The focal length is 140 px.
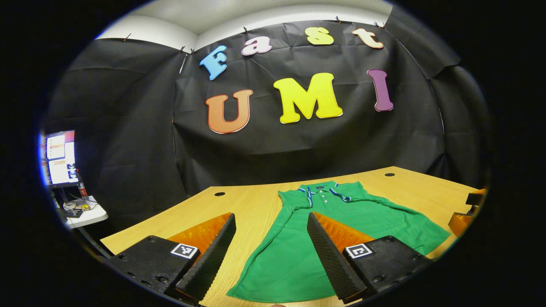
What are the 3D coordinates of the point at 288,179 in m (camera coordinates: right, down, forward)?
(0.083, 0.154, 0.715)

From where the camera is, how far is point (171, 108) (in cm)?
70.8

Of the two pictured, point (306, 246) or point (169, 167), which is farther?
point (169, 167)

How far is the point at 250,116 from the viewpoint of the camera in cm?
70.8

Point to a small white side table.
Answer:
(86,213)

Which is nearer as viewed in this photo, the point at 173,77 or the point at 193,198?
the point at 193,198

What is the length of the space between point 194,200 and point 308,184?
0.525m

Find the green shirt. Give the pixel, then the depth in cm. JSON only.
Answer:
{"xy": [343, 218], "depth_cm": 27.4}

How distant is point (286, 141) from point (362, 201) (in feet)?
1.537

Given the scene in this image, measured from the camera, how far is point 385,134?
55.1 cm

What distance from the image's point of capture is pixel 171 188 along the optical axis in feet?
2.190

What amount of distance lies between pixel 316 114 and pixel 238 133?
0.420 m

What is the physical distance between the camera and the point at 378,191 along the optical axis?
348 millimetres

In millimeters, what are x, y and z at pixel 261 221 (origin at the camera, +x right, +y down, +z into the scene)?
(-31, 214, 338)

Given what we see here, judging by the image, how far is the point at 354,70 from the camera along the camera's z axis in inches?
20.37

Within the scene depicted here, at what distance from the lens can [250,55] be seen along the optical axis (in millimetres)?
671

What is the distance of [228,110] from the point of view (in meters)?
0.727

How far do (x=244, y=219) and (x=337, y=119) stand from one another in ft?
2.044

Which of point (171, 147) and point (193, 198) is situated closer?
point (193, 198)

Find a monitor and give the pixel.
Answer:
(59, 158)
